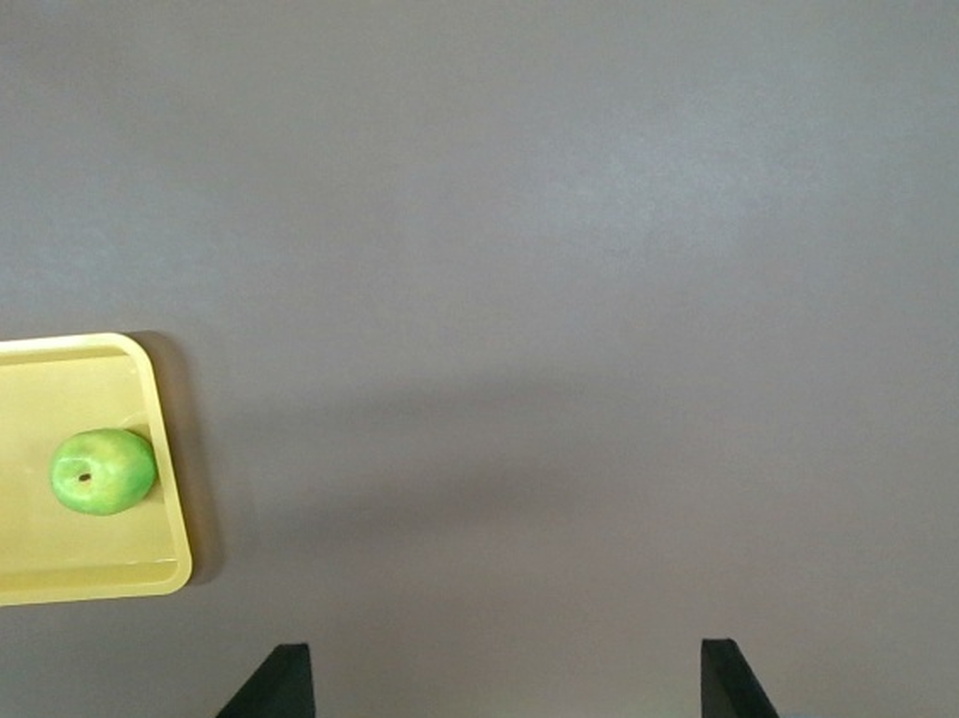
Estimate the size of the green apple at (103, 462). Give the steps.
Physical span: about 7.9 cm
Edge pixels: (103, 429), (103, 515)
Span in the image = 515 - 429 = 86 px
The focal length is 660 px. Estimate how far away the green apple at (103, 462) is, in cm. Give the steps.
Distance from the camera = focal length * physical span / span in the image = 660 * 7.9 / 86 = 60.6 cm
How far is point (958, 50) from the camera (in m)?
0.558
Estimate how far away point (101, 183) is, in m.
0.605
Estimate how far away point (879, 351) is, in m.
0.615
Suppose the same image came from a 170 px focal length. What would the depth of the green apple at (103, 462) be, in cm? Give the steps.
Distance from the camera = focal length * physical span / span in the image = 170 * 7.9 / 86 = 15.6 cm
